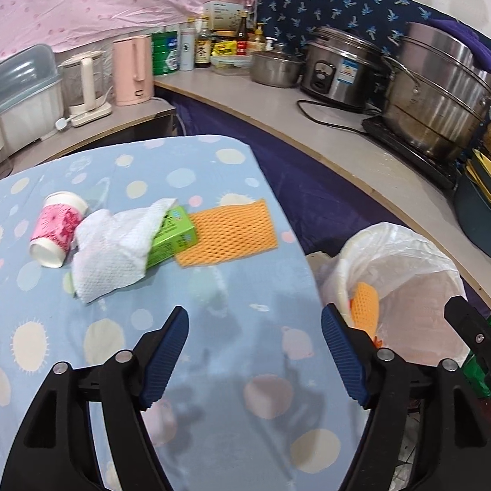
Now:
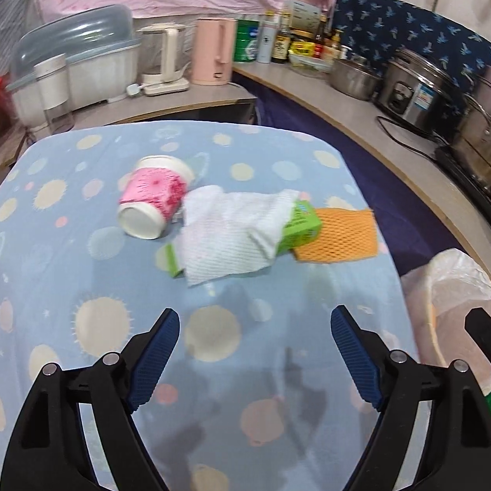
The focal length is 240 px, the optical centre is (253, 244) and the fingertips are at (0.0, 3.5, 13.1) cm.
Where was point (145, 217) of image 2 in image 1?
[46, 250]
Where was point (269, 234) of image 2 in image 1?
[133, 248]
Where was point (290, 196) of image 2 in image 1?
[162, 206]
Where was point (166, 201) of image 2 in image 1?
[60, 233]
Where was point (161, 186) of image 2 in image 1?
[57, 220]
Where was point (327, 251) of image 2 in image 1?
[210, 252]
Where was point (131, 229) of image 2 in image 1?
[44, 261]
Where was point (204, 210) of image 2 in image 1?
[93, 234]
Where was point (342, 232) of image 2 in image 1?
[227, 229]
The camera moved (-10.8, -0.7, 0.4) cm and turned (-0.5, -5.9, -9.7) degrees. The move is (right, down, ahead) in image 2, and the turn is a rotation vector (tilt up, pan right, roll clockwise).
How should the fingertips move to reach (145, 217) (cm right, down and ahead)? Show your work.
Match in image 1: (46, 250)
Lens distortion: too large to triangulate
Estimated depth ≈ 21.6 cm
Right of the camera ≈ -10.6 cm
Down from the camera ≈ -2.6 cm
Offset = (right, down, depth) − fingertips = (-10.6, -2.6, 21.6) − (0.0, 3.5, 13.1) = (-10.6, -6.1, 8.5) cm
Between the fingers? no
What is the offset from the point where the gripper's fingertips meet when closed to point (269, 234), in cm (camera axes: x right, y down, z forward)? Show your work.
Match in image 1: (133, 248)
Lens distortion: too large to triangulate
Estimated depth ≈ 22.4 cm
Right of the camera = (x − centre x) × depth / focal length = (269 − 253) × 22.4 / 240 = 1.5 cm
Down from the camera = (y − centre y) × depth / focal length = (234 − 244) × 22.4 / 240 = -0.9 cm
Offset = (right, down, depth) − fingertips = (1.5, -0.9, 22.4) − (0.0, 3.5, 13.1) = (1.5, -4.4, 9.3) cm
Between the fingers? no
